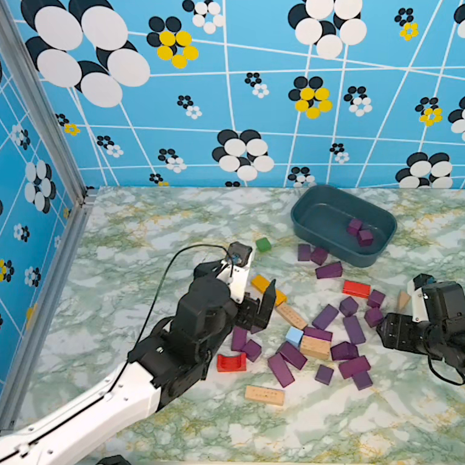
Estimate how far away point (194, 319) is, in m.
0.566
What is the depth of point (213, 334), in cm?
60.8
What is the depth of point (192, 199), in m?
1.227
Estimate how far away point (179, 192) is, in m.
1.235
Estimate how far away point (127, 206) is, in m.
1.200
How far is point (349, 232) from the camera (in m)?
1.125
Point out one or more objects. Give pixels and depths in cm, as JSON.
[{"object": "purple flat brick", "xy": [347, 368], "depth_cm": 91.7}, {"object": "purple wedge near bin", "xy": [334, 269], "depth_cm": 107.1}, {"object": "natural wood square brick", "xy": [310, 347], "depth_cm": 91.8}, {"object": "red flat brick", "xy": [361, 290], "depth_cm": 101.4}, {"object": "small purple cube", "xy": [361, 380], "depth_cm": 89.4}, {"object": "natural wood brick", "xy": [258, 393], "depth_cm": 87.1}]
